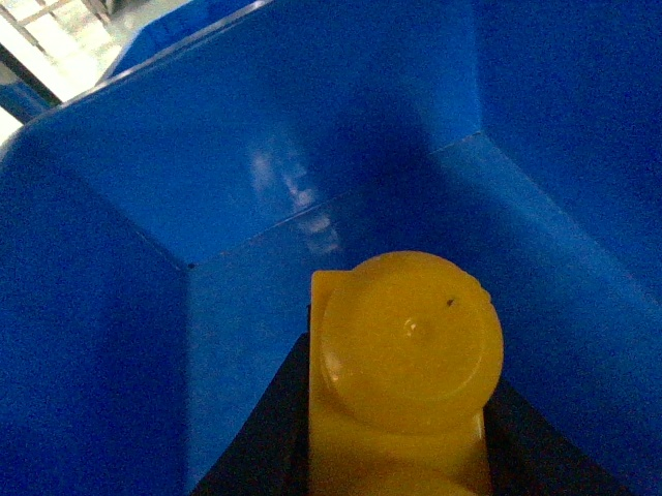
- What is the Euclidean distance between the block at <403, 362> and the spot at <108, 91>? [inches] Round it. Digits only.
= 12
